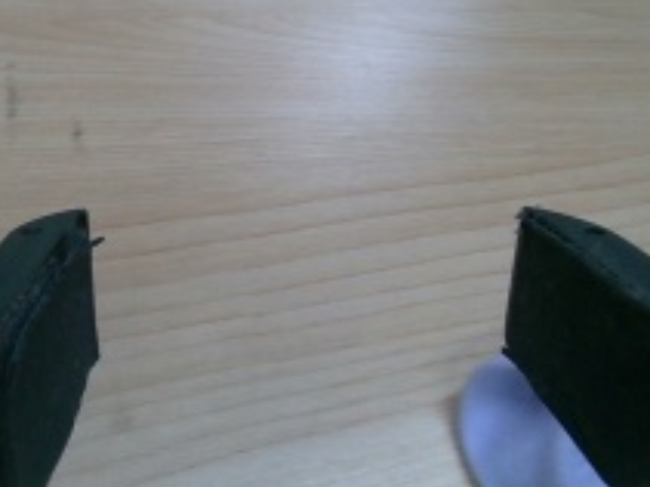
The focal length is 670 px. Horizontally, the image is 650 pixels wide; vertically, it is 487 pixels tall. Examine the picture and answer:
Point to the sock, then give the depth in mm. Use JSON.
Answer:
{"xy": [565, 479], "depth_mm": 180}

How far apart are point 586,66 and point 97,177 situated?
0.23 meters

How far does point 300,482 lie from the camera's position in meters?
0.16

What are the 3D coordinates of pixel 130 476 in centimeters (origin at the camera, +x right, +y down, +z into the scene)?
(-4.5, 5.4, 15.3)

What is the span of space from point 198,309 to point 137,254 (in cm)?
2.5

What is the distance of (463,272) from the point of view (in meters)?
0.22

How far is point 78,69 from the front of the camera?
0.759ft

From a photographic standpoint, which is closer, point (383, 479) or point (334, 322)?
point (383, 479)

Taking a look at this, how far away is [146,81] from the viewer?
0.24 metres

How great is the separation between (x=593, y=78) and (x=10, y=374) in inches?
12.03

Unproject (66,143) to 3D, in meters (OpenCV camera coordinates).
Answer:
(-0.085, -0.033, 0.209)

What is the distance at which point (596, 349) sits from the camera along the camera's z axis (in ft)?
0.29

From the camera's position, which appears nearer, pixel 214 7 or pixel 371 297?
pixel 371 297

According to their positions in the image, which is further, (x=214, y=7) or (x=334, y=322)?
(x=214, y=7)

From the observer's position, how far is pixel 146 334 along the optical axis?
0.576 feet

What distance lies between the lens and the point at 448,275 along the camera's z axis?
0.22 meters

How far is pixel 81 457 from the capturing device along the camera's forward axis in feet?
0.50

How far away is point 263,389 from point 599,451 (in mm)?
101
